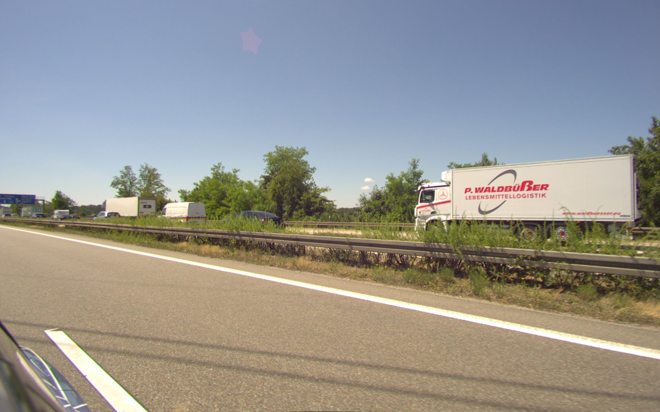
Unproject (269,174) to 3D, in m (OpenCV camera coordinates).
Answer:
(-8.64, -4.59, 53.55)

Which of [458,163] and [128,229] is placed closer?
[128,229]

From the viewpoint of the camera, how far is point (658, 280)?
5284 millimetres

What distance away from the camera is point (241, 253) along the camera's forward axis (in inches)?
449

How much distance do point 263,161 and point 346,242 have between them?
48.3 metres

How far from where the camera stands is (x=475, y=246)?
6.77 metres

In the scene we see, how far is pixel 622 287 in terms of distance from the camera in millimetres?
5549

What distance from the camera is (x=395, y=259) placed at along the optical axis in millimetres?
9527

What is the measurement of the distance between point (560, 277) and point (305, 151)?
154 ft

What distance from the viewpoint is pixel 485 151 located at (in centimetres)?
3018

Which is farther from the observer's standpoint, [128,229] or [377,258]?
[128,229]

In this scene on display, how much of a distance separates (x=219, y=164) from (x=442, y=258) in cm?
5346

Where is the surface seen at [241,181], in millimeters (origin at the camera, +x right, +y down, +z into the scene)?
(-13853, -3739, 56911)

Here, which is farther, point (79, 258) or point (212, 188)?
point (212, 188)

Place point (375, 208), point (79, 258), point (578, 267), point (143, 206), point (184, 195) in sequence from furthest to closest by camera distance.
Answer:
point (184, 195), point (143, 206), point (375, 208), point (79, 258), point (578, 267)

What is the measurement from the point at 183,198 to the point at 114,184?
27781 millimetres

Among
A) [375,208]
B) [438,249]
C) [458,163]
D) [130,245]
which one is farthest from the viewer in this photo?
[375,208]

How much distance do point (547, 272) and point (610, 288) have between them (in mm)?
888

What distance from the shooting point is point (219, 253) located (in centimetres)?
1183

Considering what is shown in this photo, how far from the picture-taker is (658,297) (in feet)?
17.0

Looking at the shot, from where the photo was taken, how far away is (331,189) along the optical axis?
141ft

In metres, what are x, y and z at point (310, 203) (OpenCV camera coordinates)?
(-1.71, -0.21, 41.29)

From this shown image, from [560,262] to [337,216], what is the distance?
33.1 m
